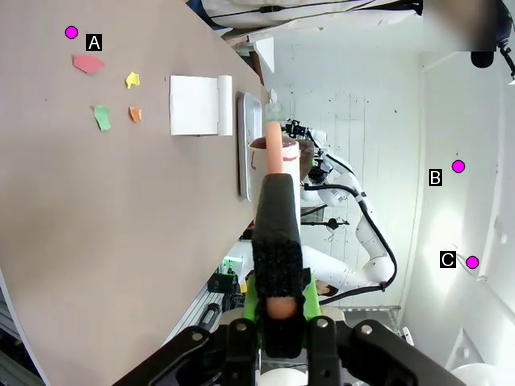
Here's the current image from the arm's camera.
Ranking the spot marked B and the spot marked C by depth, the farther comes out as the spot marked B.
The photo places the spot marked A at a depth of 0.2 m.
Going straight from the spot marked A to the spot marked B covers 3.4 m.
